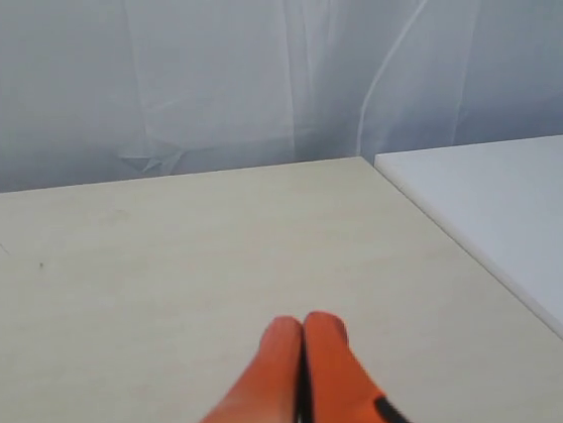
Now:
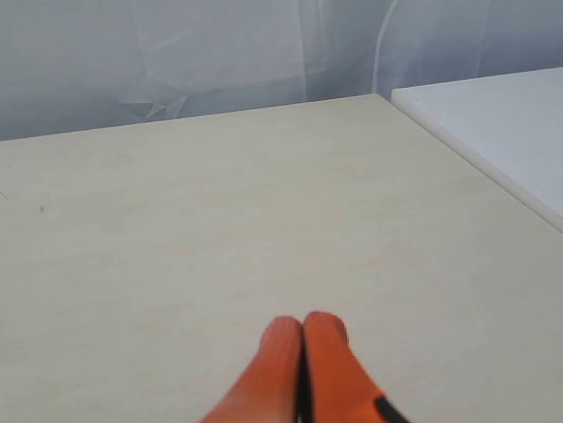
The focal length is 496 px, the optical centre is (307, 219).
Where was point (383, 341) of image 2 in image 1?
hidden
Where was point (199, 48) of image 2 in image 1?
[196, 110]
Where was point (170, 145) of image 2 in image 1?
[164, 203]
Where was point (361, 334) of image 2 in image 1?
hidden
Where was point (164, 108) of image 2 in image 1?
[160, 163]
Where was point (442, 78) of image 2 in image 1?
[422, 142]
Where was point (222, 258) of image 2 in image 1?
[212, 321]
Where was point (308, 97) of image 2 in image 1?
[296, 156]
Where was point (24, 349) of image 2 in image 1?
[24, 409]
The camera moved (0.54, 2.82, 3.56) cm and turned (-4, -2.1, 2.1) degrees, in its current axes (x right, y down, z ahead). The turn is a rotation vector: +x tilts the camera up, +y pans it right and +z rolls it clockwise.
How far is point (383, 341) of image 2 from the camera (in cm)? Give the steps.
Same point in image 1: hidden, so can't triangulate
Depth: about 34.3 cm
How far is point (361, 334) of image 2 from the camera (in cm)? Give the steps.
Same point in image 1: hidden, so can't triangulate
Depth: about 34.7 cm
